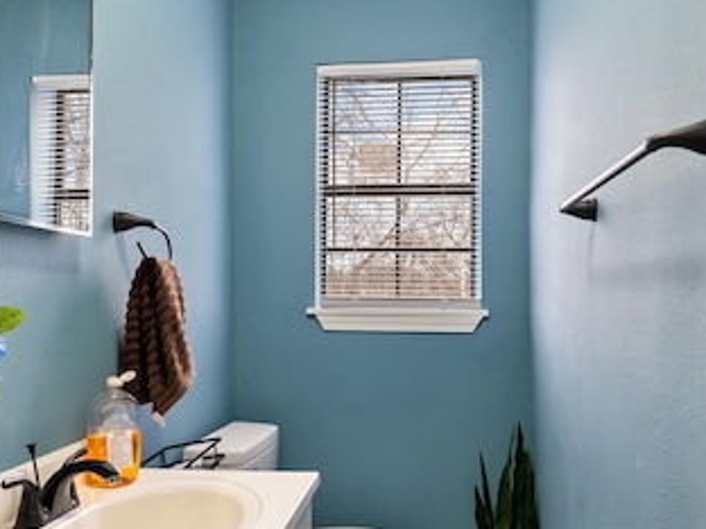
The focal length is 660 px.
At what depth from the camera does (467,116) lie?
2.51 m

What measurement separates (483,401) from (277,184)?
1108mm

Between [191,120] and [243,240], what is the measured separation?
0.54 metres

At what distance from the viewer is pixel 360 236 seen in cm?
254

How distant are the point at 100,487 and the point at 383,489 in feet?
4.18

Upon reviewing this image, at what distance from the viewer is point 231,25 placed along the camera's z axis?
8.41 ft

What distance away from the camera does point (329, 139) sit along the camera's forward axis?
2567 mm

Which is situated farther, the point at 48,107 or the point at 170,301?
the point at 170,301

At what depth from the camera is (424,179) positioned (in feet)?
8.32

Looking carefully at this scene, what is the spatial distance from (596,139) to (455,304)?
1.09 m

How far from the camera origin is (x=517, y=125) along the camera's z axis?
2.42 m

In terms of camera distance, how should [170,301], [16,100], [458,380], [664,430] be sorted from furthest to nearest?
[458,380], [170,301], [16,100], [664,430]

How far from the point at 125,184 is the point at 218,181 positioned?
72 cm

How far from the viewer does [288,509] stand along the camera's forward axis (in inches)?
48.1

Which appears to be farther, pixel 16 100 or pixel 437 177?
pixel 437 177

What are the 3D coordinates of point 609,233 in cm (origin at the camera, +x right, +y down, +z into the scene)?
(53, -6, 135)

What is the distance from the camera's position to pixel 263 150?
254 centimetres

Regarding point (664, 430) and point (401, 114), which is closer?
point (664, 430)

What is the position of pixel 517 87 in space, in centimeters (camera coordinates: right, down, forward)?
(59, -63, 243)

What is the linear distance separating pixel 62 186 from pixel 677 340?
3.87 feet

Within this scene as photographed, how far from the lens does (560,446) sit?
1791mm

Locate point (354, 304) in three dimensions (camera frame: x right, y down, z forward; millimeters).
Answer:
(7, 154, 2484)

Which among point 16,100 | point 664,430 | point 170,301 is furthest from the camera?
point 170,301
